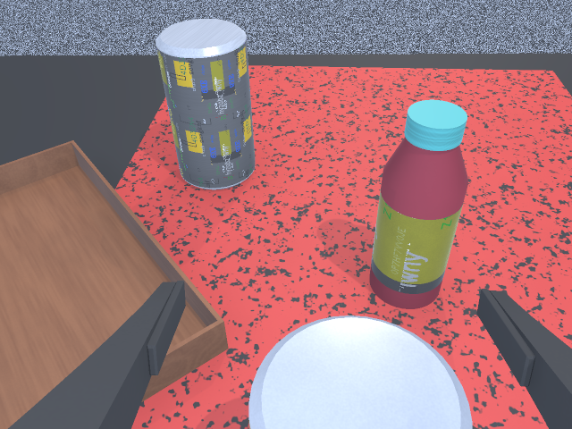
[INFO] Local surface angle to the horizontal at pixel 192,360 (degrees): 90
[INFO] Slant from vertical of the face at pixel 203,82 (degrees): 0
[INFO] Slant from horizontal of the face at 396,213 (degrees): 89
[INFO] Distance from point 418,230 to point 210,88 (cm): 18
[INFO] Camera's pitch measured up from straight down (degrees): 49
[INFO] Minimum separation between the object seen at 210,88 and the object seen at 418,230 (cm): 14
